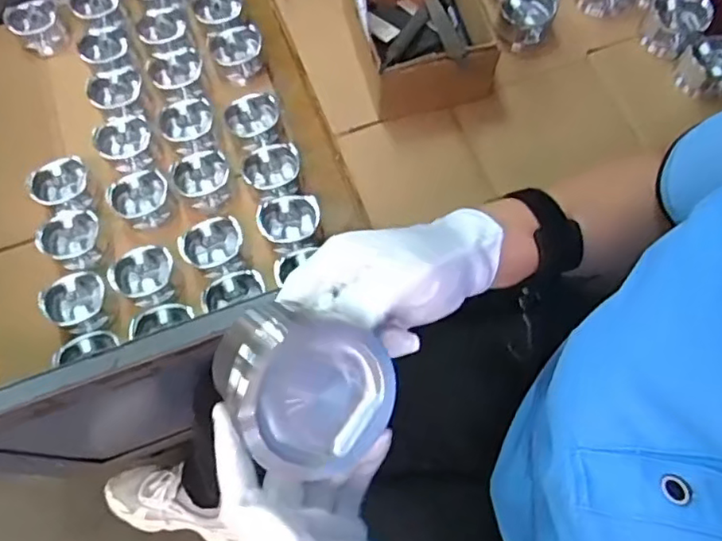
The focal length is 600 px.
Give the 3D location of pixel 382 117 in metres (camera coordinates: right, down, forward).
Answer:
(0.027, -0.196, 0.779)

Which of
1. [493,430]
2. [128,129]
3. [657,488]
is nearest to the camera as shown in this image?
[657,488]

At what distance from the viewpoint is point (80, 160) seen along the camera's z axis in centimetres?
79.7

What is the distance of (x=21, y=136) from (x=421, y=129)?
55.5 cm

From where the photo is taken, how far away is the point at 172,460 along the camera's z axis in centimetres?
99.9

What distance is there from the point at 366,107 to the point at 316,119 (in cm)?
9.4

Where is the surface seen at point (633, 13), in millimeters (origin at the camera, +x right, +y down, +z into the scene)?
(370, -349, 829)

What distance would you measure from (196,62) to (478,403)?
60.3cm

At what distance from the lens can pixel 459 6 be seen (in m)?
0.789

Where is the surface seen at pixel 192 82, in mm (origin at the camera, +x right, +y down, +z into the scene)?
(-233, -260, 836)

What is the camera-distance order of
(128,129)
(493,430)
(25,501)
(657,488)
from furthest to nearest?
(25,501) → (128,129) → (493,430) → (657,488)

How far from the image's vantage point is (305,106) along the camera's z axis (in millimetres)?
855

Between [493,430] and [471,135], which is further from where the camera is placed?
[471,135]

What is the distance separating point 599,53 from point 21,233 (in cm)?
80.3

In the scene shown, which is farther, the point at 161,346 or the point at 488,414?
the point at 488,414

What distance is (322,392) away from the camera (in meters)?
0.274

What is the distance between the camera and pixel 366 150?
77.2cm

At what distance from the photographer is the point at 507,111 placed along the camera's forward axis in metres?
0.781

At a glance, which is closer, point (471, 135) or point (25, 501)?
point (471, 135)

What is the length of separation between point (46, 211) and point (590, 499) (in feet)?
2.481

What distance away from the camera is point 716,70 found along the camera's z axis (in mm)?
756

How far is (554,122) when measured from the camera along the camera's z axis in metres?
0.783

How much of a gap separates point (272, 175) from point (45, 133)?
335 mm
